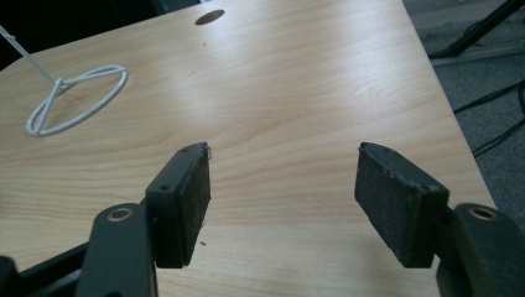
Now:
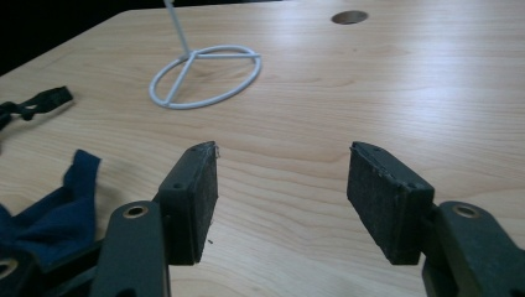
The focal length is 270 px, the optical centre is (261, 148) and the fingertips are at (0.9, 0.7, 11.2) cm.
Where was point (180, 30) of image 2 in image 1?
[42, 70]
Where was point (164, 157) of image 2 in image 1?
[29, 179]
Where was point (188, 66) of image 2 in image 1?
[53, 94]
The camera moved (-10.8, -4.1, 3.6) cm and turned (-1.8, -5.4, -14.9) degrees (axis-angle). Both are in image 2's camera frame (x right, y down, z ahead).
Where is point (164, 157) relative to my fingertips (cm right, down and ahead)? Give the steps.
Same point in image 1: (29, 179)
Lens distortion: small
With the camera's turn undone = (29, 179) rotated by (1.8, 5.4, 14.9) degrees = (71, 115)
Shift in x = 71 - 164 = -93 px
Pixels from centre = 71 - 261 = -190 px
Depth = (focal length * move right - pixels from centre * move ahead) / shift = (270 * (-10.8) - (-190) * 3.6) / (-93) = (-2916 - (-684)) / (-93) = -2232 / (-93) = 24.0 cm
Right of the camera ≈ -8.8 cm
Down from the camera ≈ 0.9 cm
From the fingertips = (right, down, depth) - fingertips = (-8.8, 0.9, 24.0) - (0.9, 0.7, 11.2) = (-9.7, 0.2, 12.8) cm
If I closed now, would that point be between the fingertips? no
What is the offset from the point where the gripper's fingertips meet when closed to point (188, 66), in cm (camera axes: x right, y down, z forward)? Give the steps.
Same point in image 1: (53, 94)
Lens distortion: small
With the camera's turn undone = (53, 94) rotated by (1.8, 5.4, 14.9) degrees = (109, 43)
Shift in x = 109 - 188 = -79 px
Pixels from centre = 109 - 261 = -152 px
Depth = (focal length * move right - pixels from centre * move ahead) / shift = (270 * (-10.8) - (-152) * 3.6) / (-79) = (-2916 - (-547.2)) / (-79) = -2368.8 / (-79) = 30.0 cm
Right of the camera = (x - centre x) * depth / focal length = (188 - 261) * 30.0 / 270 = -8.1 cm
Down from the camera = (y - centre y) * depth / focal length = (66 - 148) * 30.0 / 270 = -9.1 cm
From the fingertips = (right, down, depth) - fingertips = (-8.1, -9.1, 30.0) - (0.9, 0.7, 11.2) = (-9.0, -9.8, 18.8) cm
If I closed now, would that point be between the fingertips? no
